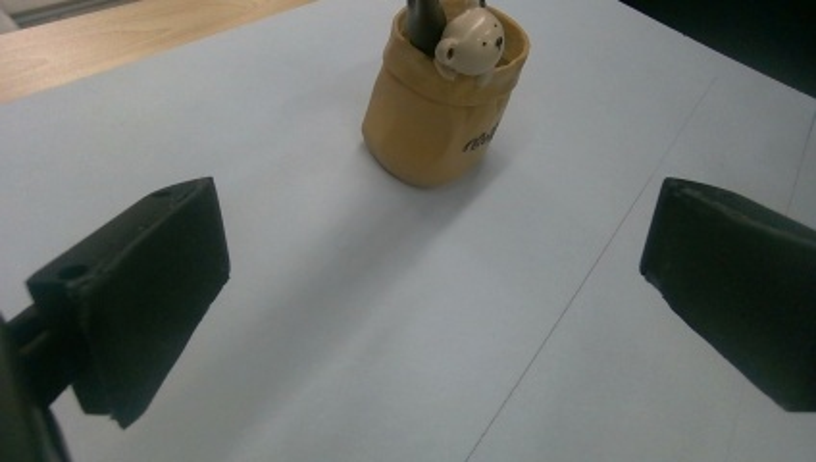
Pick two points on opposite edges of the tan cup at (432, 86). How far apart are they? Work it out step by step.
Real size ~ 6.9 cm
Edge pixels: (382, 66), (501, 115)
Size in the image = sqrt((501 - 382)**2 + (115 - 66)**2) = 129 px
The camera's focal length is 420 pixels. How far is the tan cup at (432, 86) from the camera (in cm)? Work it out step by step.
Distance from the camera = focal length * real size / size in the image = 420 * 6.9 / 129 = 22.5 cm
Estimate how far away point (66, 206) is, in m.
0.20
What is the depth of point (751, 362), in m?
0.07
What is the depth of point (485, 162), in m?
0.28
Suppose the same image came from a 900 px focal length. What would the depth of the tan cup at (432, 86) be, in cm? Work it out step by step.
Distance from the camera = focal length * real size / size in the image = 900 * 6.9 / 129 = 48.1 cm
